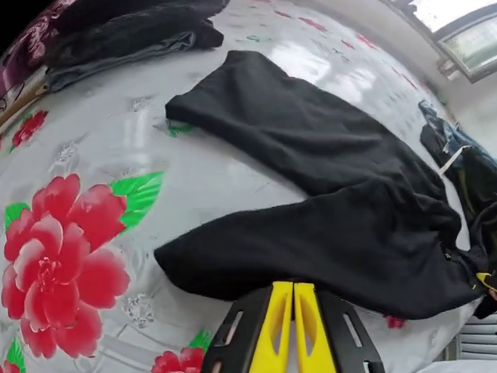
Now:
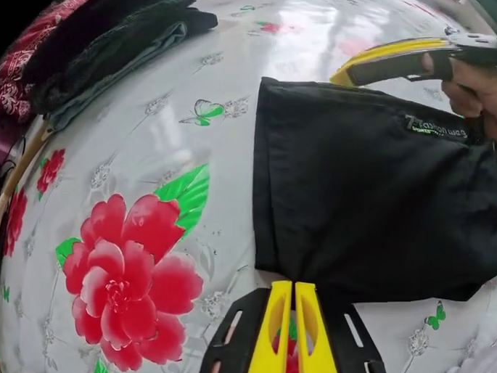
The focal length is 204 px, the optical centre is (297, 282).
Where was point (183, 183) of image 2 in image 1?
[136, 184]
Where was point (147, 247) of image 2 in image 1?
[87, 233]
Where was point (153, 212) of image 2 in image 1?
[102, 202]
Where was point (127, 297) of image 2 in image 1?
[55, 279]
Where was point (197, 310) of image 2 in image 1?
[118, 308]
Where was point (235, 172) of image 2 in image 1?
[185, 186]
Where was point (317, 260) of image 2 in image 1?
[239, 283]
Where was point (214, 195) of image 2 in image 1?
[161, 201]
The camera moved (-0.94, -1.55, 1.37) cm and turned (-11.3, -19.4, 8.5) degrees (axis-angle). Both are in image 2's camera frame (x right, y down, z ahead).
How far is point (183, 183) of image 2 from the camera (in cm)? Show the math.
Match in image 1: (136, 184)
Lens distortion: too large to triangulate
Depth ~ 16.3 cm
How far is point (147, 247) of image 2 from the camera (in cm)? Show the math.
Match in image 1: (87, 233)
Lens distortion: too large to triangulate
Depth ~ 16.0 cm
